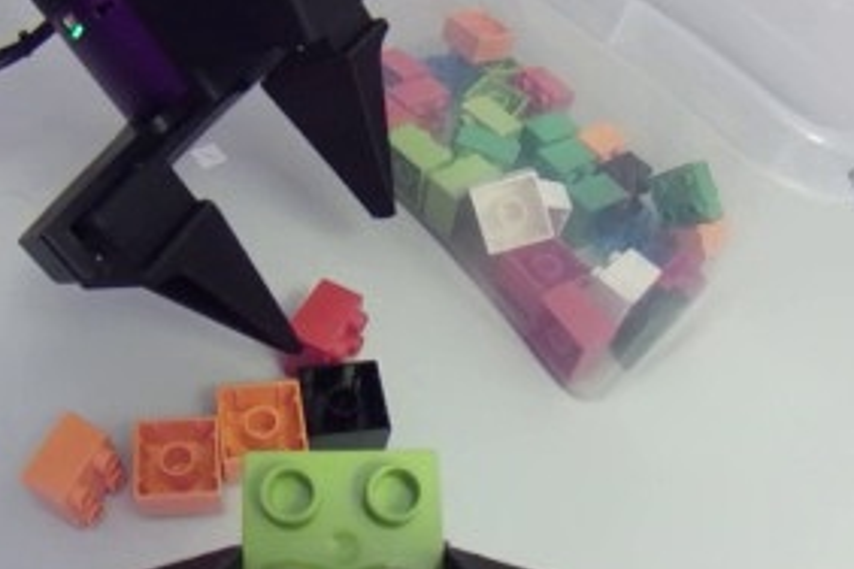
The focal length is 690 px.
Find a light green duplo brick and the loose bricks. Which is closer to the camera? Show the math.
Light green duplo brick: at (343, 546), depth ≈ 9.9 cm
Loose bricks: at (171, 455), depth ≈ 24.6 cm
Comparison: 9.9 < 24.6
Answer: light green duplo brick
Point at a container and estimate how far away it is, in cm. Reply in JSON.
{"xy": [837, 177], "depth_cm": 13.9}
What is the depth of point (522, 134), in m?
0.235
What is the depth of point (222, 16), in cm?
15.8
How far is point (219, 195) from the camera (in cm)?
34.5
